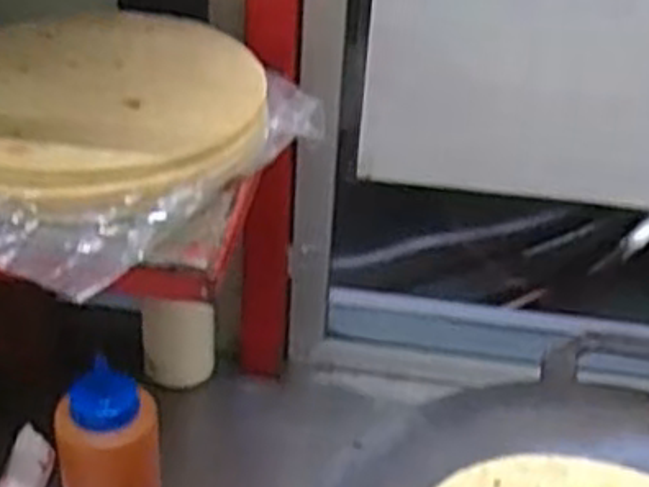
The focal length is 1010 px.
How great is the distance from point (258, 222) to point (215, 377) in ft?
0.516

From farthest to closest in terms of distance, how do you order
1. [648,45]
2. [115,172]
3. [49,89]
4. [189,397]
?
[189,397], [648,45], [49,89], [115,172]

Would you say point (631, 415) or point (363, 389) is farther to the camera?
point (363, 389)

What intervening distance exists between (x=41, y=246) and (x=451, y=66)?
344 mm

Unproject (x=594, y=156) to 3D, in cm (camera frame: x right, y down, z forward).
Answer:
(19.0, -6.2, 75.4)

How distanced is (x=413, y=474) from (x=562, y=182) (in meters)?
0.294

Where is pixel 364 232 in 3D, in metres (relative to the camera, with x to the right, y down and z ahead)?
(0.054, -0.016, 1.437)

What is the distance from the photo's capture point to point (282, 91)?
66.0cm

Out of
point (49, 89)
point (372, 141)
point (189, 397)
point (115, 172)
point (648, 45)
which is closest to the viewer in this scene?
point (115, 172)

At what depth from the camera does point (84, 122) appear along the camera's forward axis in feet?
1.868

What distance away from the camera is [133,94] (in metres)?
0.604

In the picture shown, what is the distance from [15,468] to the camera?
0.724 meters

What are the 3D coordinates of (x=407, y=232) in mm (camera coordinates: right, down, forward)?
(117, -16, 1483)

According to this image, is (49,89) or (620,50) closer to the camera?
(49,89)

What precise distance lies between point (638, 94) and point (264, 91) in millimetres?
265

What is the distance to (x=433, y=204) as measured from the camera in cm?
146.5

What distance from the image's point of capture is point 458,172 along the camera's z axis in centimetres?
77.5

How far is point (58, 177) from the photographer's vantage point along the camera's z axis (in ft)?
1.731

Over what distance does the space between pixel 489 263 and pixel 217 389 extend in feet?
2.350

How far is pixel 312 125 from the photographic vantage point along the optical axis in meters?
0.651

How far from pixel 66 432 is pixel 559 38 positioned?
1.355 ft

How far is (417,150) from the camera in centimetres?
76.9

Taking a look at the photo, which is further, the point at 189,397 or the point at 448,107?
the point at 189,397
